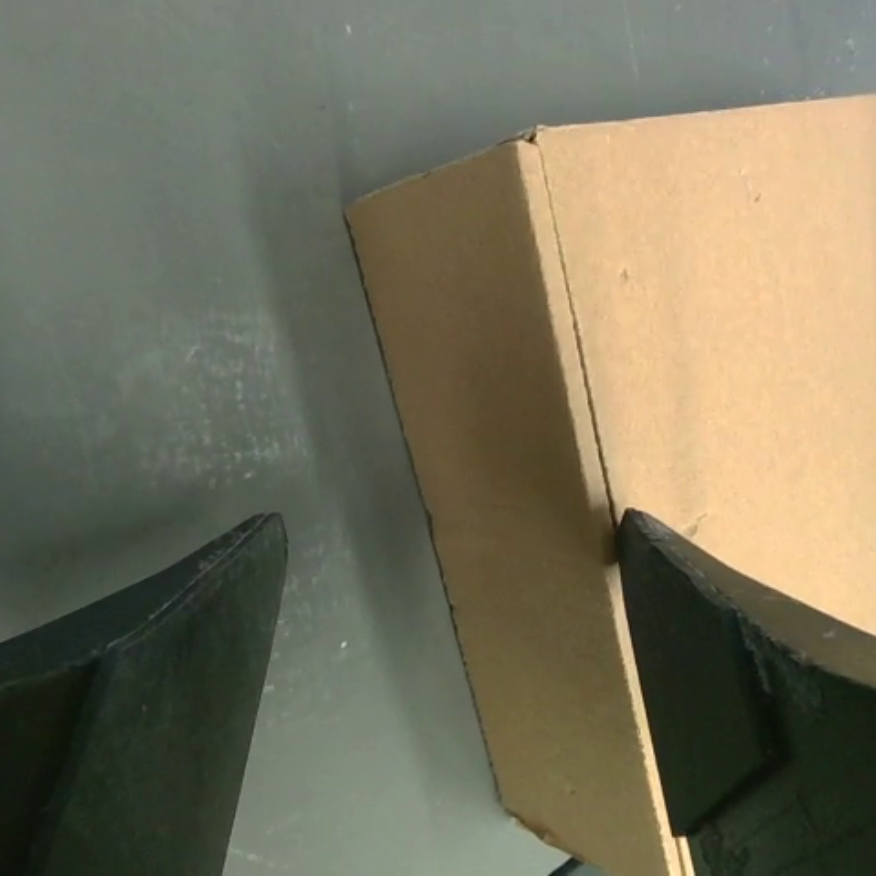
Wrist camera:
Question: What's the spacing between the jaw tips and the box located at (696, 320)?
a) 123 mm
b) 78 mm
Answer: b) 78 mm

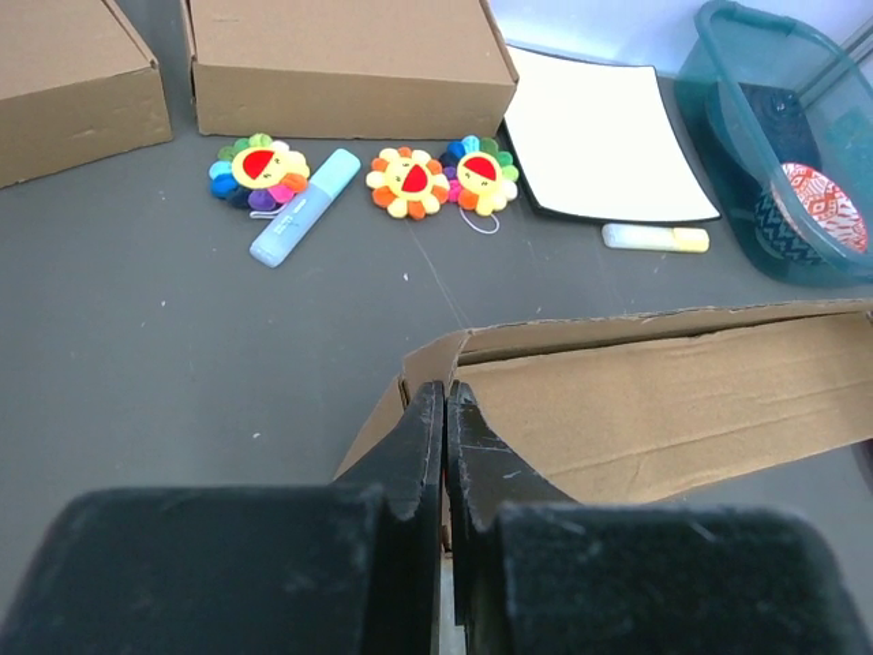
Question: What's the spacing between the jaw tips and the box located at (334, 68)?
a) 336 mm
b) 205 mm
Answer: a) 336 mm

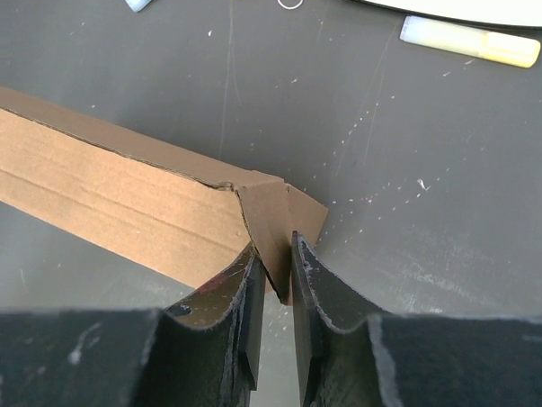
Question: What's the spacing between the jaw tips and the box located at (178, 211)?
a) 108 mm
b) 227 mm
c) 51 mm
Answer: c) 51 mm

